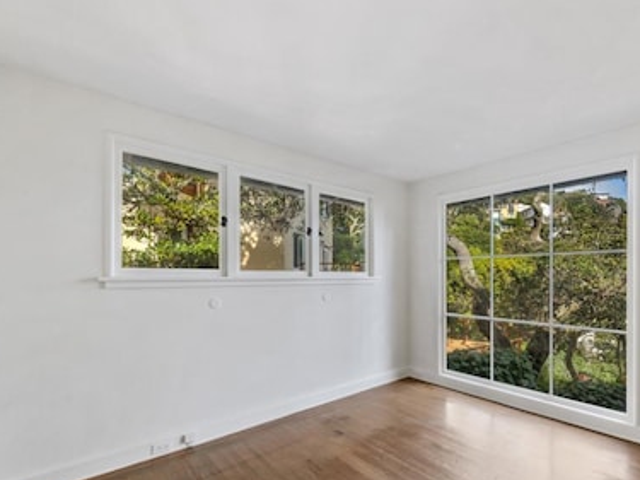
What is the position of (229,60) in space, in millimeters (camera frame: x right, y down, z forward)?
(-433, -950, 2312)

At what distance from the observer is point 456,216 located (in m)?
4.10

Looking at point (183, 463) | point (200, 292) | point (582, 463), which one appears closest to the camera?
point (582, 463)

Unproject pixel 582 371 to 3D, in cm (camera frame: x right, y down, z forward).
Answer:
(239, 119, 278)

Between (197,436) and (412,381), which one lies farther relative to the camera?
(412,381)

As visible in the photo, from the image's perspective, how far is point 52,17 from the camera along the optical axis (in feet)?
7.14

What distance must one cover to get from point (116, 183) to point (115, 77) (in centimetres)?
65

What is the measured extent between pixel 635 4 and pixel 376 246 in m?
3.10

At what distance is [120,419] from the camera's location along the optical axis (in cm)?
270

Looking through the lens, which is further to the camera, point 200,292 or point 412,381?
point 412,381

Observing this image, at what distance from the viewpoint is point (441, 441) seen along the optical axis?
2565 millimetres

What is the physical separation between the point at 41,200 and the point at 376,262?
9.23 feet

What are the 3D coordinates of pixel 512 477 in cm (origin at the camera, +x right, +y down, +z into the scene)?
(123, 152, 198)

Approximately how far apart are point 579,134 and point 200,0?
9.15 feet

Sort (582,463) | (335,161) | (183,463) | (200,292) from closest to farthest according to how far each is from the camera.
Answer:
(582,463) → (183,463) → (200,292) → (335,161)

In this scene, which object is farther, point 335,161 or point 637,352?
point 335,161

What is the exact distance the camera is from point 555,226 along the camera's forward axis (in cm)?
305

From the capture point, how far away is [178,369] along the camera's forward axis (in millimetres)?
2947

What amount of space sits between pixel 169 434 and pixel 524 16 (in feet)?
11.1

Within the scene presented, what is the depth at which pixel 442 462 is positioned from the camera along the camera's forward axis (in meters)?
2.26

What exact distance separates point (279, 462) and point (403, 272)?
2665 mm

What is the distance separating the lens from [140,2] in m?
1.95

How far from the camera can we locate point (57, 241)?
8.80ft
